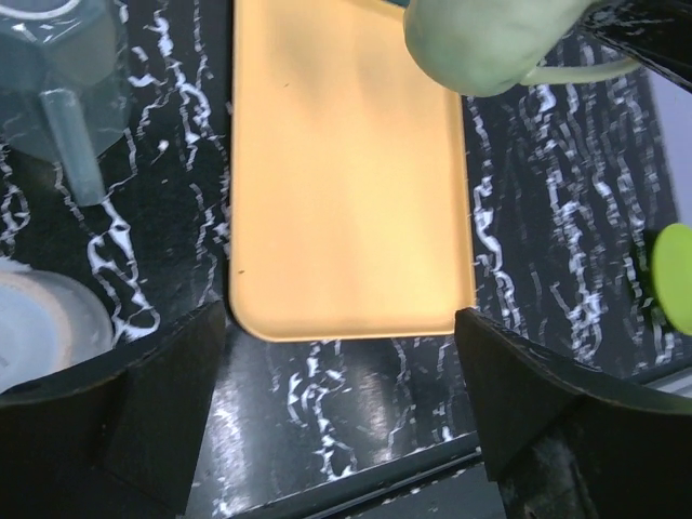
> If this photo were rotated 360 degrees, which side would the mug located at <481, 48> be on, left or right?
Right
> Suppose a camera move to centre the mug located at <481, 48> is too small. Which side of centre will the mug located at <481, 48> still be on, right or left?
Right
